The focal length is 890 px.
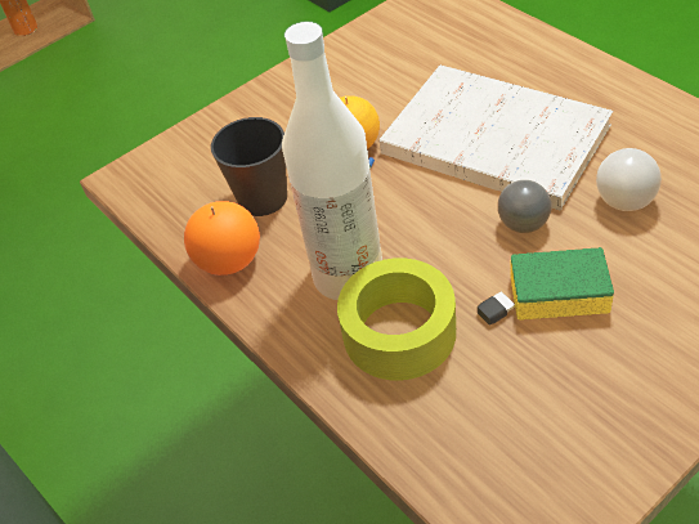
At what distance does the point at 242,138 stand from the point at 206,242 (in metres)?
0.155

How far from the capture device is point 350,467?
1.496 meters

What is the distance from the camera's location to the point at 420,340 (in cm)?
81.7

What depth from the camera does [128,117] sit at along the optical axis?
2190 mm

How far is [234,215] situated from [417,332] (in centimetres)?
23.6

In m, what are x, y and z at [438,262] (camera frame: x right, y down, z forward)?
(0.094, 0.000, 0.940)

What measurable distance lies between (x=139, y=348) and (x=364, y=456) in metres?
1.006

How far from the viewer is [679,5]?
2.232m

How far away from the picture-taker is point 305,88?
744 mm

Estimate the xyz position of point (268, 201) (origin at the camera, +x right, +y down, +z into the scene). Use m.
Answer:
(-0.090, -0.068, 0.997)

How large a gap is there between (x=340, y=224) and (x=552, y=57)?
472 millimetres

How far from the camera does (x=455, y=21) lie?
122.1cm

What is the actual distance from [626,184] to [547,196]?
0.264 ft

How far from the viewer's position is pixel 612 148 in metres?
1.021

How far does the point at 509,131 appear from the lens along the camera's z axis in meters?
1.028

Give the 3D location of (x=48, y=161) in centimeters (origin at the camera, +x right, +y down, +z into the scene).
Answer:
(-70.8, -23.6, 211.6)

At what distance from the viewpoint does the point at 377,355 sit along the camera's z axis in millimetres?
824

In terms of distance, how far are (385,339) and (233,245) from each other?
198mm
